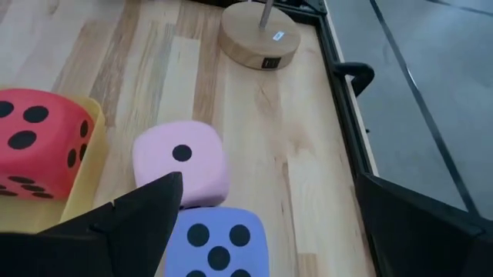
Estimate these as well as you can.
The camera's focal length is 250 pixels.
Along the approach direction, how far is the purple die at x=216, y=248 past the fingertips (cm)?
5.3 centimeters more.
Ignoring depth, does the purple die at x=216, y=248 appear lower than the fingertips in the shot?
Yes.
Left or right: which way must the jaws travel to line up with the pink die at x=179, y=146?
The answer is left.
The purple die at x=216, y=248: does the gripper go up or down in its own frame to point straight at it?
You'd move down.
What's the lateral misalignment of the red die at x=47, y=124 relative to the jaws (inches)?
Just about 7.0 inches left.
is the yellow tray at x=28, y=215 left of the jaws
Yes
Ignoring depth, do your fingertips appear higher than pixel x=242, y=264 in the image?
Yes.
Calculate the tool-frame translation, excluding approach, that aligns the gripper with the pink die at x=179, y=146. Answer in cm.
Move the gripper 7.2 centimeters left and 3.0 centimeters down.
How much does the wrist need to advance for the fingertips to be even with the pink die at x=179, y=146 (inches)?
About 4.4 inches.
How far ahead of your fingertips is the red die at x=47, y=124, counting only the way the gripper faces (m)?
It's 0.101 meters.
